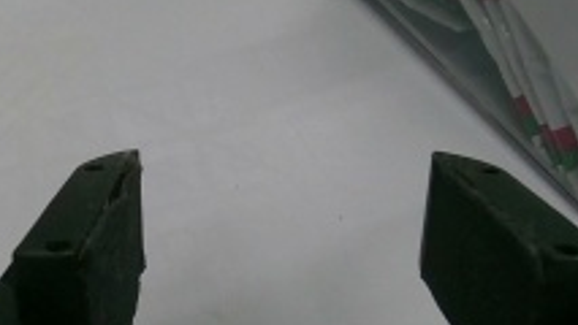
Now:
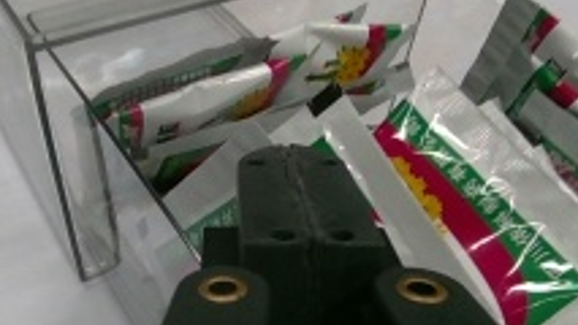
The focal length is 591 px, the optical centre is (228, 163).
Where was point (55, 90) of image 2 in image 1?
out of view
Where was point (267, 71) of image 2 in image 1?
out of view
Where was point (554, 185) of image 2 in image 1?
out of view
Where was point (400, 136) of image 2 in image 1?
out of view
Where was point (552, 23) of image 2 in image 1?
out of view
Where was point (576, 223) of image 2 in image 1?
out of view
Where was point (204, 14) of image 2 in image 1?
out of view
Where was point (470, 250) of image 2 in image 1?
out of view
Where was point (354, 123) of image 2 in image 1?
out of view
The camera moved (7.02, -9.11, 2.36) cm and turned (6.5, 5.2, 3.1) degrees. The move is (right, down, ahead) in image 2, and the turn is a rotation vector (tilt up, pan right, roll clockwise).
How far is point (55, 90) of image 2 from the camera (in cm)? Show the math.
Match in image 1: out of view, so can't triangulate
Estimated depth: about 16.1 cm
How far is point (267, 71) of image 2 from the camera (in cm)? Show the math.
Match in image 1: out of view, so can't triangulate
Estimated depth: about 18.6 cm
